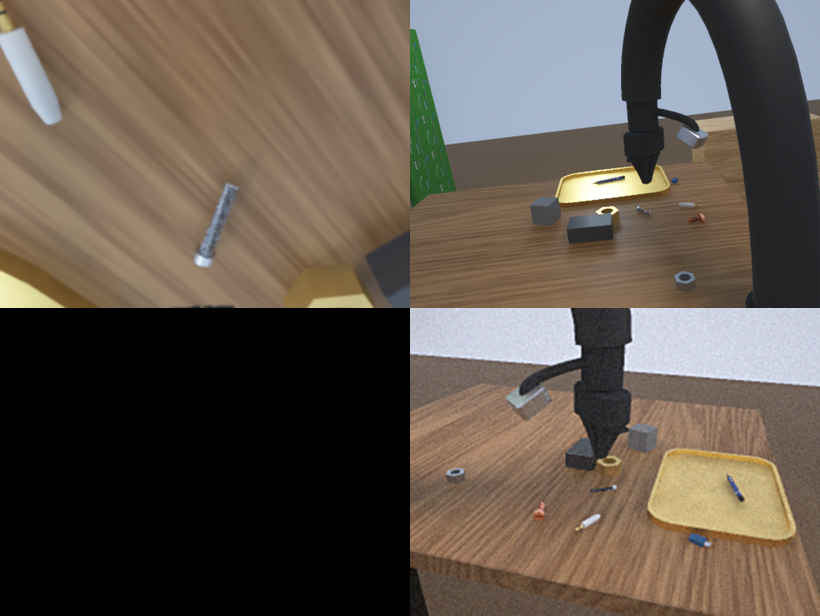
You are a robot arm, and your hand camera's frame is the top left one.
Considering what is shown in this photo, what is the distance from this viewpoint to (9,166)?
174 millimetres

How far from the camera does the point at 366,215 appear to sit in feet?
0.60

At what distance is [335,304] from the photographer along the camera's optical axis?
18.1 cm

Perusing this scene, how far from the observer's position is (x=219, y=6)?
147mm

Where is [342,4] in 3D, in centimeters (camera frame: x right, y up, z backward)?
(4.7, 5.1, -14.5)

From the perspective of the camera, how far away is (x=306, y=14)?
14.7 cm

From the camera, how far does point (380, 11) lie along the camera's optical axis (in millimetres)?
146

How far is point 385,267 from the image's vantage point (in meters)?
0.18

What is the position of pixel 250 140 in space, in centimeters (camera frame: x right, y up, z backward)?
(1.8, 0.5, -16.8)

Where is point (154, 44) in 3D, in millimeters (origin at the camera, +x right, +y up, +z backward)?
(-17, 37, -153)

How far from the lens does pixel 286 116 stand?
6.43 inches

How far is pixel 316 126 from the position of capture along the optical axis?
6.50 inches
